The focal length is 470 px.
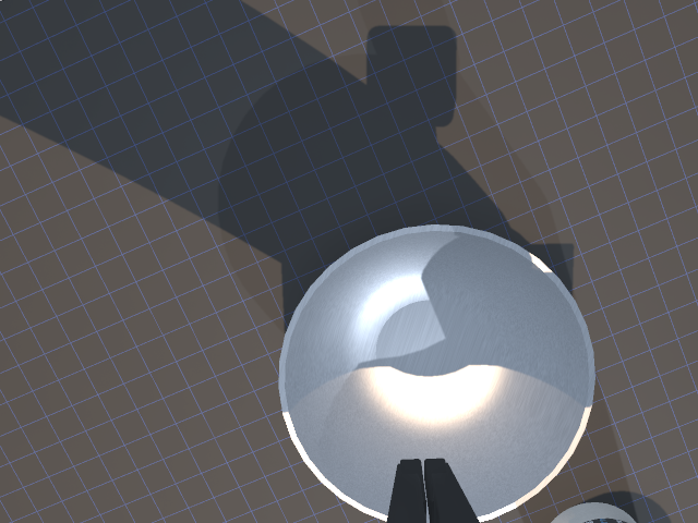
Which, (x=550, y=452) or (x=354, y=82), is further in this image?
(x=354, y=82)

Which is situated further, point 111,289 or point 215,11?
point 111,289

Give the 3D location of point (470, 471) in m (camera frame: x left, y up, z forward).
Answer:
(-0.068, -0.116, 0.253)

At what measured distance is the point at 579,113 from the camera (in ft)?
0.82

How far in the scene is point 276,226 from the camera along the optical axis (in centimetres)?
27.5

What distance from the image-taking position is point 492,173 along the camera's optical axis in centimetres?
25.9

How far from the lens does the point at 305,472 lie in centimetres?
29.2

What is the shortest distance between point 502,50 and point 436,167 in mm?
73

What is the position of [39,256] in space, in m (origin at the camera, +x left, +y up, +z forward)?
(0.178, 0.003, 0.290)

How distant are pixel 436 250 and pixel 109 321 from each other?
198 millimetres

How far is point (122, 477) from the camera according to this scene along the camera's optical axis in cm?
30.3

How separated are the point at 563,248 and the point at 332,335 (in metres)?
0.14

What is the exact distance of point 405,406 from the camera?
27.6 centimetres

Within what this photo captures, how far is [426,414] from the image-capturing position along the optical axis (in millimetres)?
275

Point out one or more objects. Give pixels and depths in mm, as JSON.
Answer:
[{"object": "bowl", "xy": [437, 368], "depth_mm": 272}]

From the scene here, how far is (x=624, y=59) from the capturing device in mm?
245

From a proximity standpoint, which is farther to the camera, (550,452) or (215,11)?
(215,11)

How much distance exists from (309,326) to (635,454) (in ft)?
0.71
